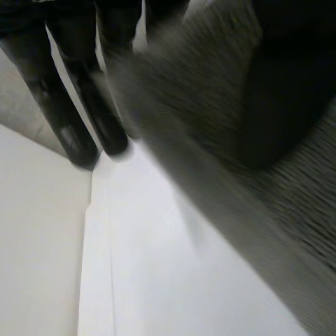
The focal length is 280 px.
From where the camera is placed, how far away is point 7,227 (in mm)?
355

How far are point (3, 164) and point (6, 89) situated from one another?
172 millimetres

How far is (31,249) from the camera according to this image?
35.2cm

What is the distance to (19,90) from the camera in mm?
532

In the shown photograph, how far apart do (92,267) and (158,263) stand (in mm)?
145

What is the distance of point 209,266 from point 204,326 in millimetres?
36

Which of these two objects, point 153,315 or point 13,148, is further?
point 13,148

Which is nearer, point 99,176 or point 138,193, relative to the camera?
point 138,193

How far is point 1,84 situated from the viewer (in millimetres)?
520

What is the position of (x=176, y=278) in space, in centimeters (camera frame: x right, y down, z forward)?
(0.6, 8.2, 20.2)

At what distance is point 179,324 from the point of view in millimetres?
177

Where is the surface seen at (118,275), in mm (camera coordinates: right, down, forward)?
(-50, 109, 275)

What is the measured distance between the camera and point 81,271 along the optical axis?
0.361 meters

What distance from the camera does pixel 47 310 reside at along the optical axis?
299 millimetres

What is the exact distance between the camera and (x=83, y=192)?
0.531m

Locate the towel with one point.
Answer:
(328, 209)

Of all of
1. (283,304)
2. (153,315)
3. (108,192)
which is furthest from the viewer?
(108,192)

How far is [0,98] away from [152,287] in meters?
0.503
